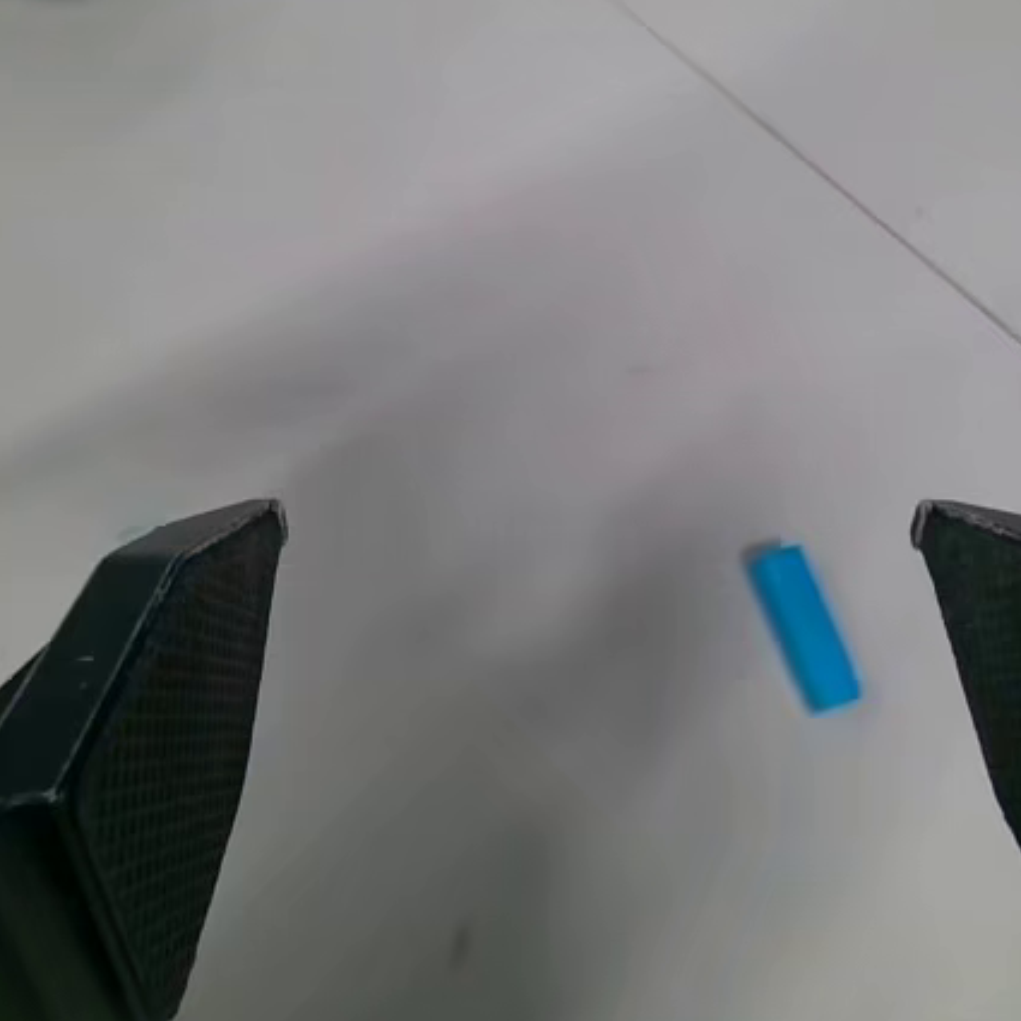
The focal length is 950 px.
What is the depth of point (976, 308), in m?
0.250
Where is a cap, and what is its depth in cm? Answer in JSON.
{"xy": [801, 623], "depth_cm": 18.3}
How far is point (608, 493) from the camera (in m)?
0.196
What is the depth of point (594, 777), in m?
0.161
